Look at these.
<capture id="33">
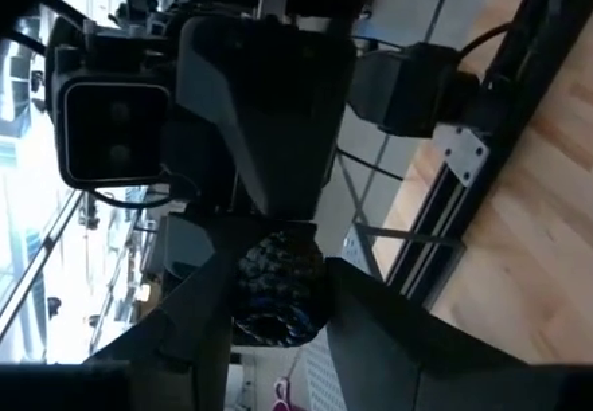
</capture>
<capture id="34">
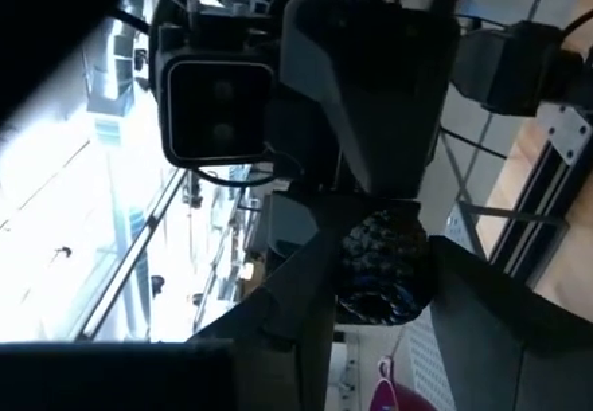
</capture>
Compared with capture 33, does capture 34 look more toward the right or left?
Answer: Left
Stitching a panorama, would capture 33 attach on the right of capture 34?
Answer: Yes
